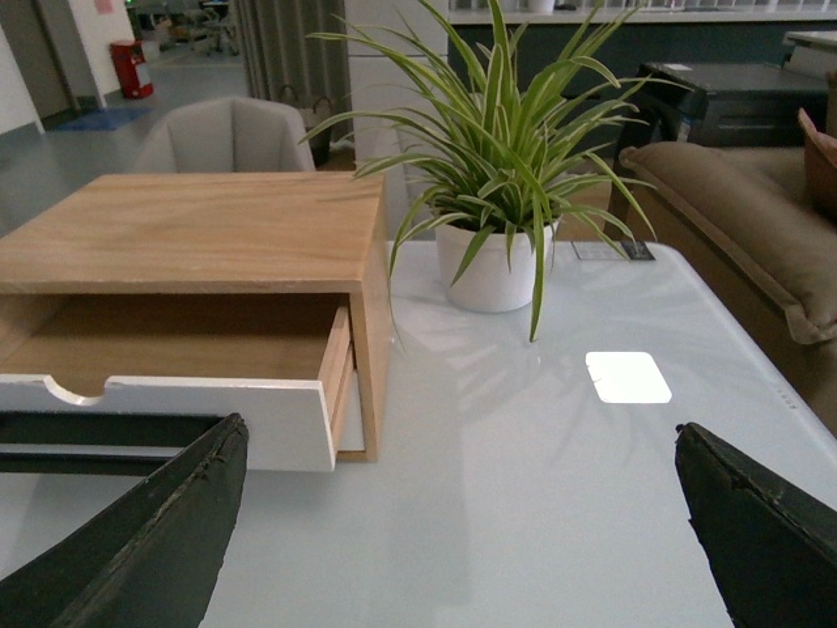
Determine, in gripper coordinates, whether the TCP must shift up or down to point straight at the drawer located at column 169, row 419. Down.
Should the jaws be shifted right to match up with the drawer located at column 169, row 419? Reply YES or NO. NO.
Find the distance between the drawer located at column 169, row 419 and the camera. 0.333 m.
